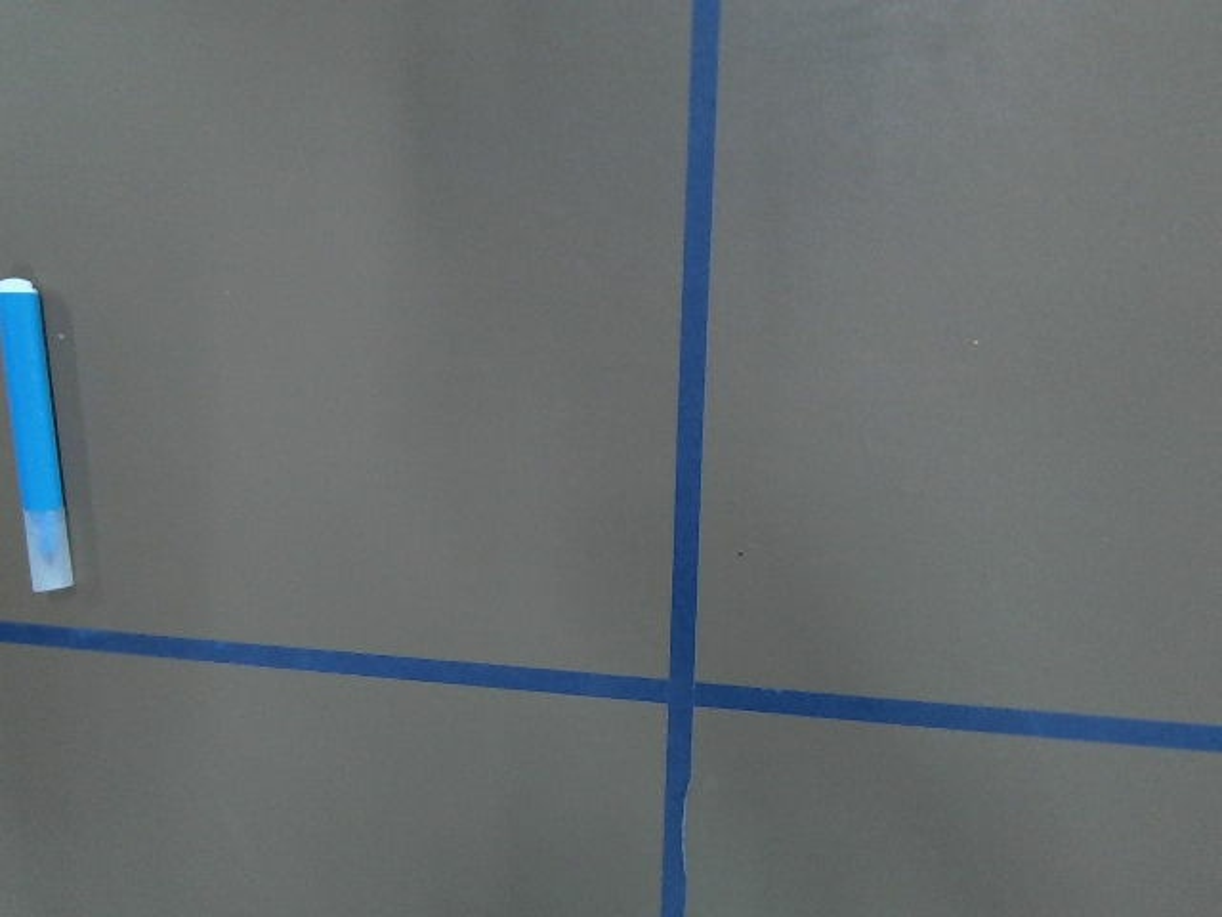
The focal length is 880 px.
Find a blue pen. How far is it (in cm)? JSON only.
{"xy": [31, 411], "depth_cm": 37.3}
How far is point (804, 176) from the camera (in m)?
0.319
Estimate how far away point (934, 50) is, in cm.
30.6
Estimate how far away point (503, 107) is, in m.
0.335
